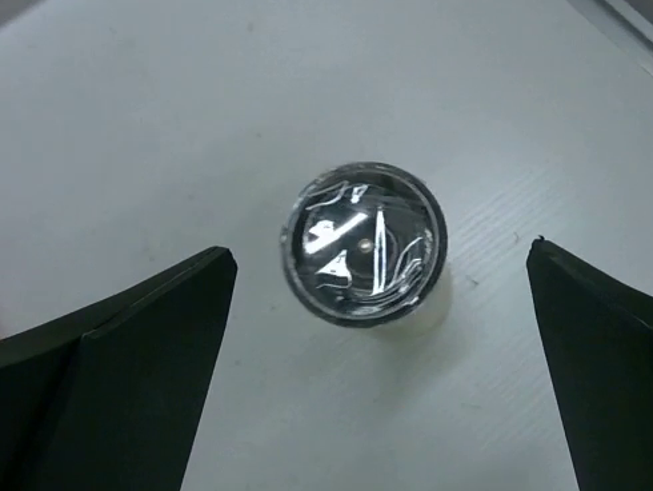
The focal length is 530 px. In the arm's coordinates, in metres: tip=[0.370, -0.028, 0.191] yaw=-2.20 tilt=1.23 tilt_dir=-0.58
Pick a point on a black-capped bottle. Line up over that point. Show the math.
Black-capped bottle: at (364, 243)
Spot straight below the gripper: (399, 283)
Offset right in the image ≈ -0.013 m
Offset up in the image ≈ 0.015 m
Image right, in the arm's axes = (cos(yaw), sin(yaw)) = (cos(-2.20), sin(-2.20)) = (-0.589, -0.808)
Image up, in the arm's axes = (-sin(yaw), cos(yaw)) = (0.808, -0.589)
Move = offset right × image right + offset up × image up = -0.013 × (-0.589, -0.808) + 0.015 × (0.808, -0.589) = (0.020, 0.002) m
Target = tip + move = (0.370, -0.028) + (0.020, 0.002) = (0.390, -0.026) m
Length of the move = √(0.020² + 0.002²) = 0.02010 m
Lined up before the move (within 0.02 m)? 0.02010 ≥ 0.02, so no
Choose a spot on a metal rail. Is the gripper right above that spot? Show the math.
Metal rail: at (636, 38)
Spot straight below the gripper: (399, 283)
Offset right in the image ≈ 0.149 m
Offset up in the image ≈ 0.189 m
Image right, in the arm's axes = (cos(yaw), sin(yaw)) = (cos(-2.20), sin(-2.20)) = (-0.589, -0.808)
Image up, in the arm's axes = (-sin(yaw), cos(yaw)) = (0.808, -0.589)
Move = offset right × image right + offset up × image up = 0.149 × (-0.589, -0.808) + 0.189 × (0.808, -0.589) = (0.065, -0.232) m
Target = tip + move = (0.370, -0.028) + (0.065, -0.232) = (0.435, -0.260) m
Length of the move = √(0.065² + (-0.232)²) = 0.241 m
Lined up (within 0.02 m)? 0.241 ≥ 0.02, so no
